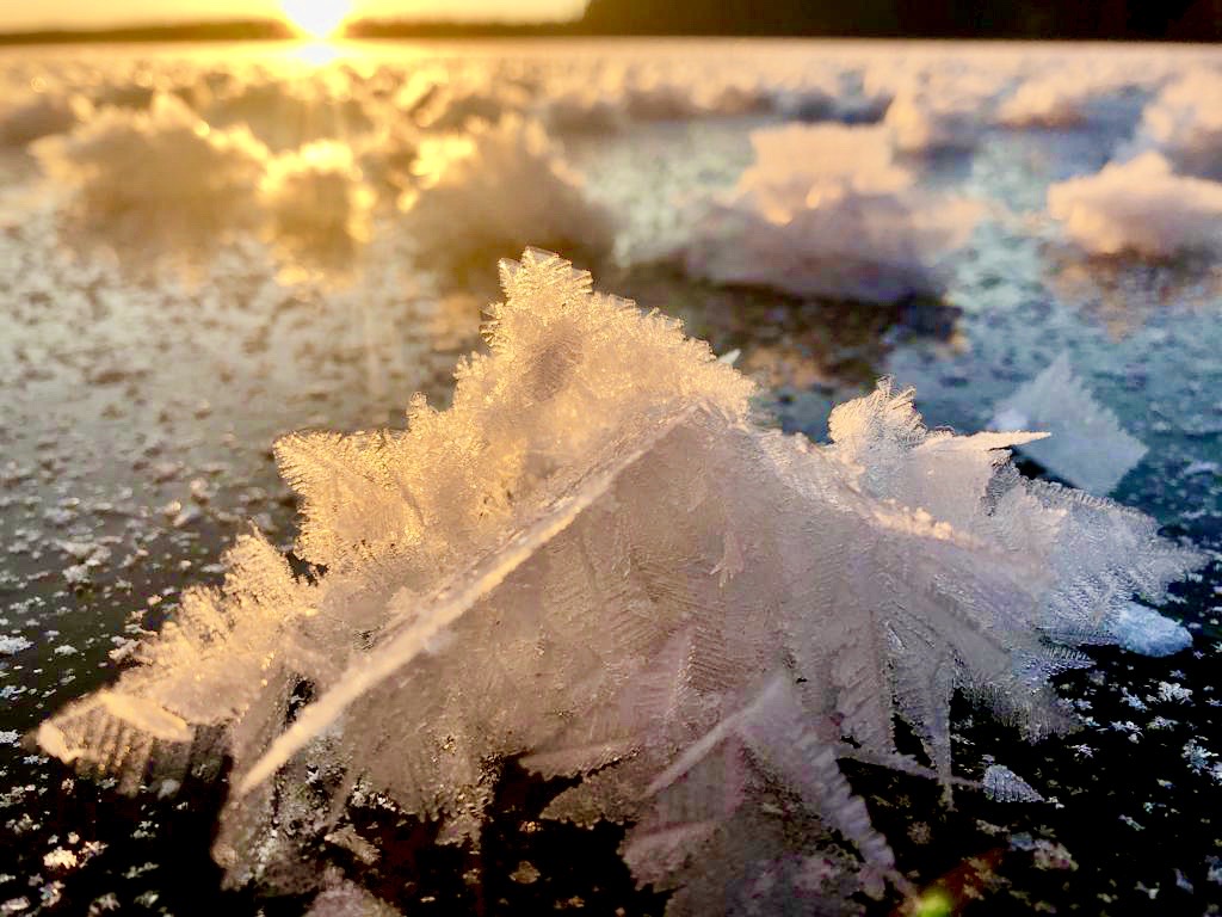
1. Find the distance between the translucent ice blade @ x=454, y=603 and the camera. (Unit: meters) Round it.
0.07
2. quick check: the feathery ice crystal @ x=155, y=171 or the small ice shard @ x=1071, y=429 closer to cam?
small ice shard
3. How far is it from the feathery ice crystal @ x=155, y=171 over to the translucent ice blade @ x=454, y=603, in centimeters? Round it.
20
